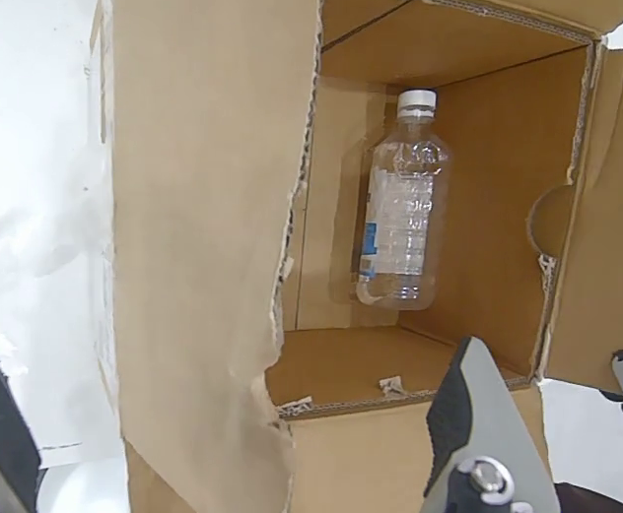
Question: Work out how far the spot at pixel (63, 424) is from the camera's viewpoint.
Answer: about 346 millimeters

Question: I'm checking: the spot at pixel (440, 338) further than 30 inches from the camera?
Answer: no

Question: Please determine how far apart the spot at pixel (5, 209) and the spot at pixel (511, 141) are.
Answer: about 380 millimeters

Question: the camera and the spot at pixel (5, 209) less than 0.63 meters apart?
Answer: yes

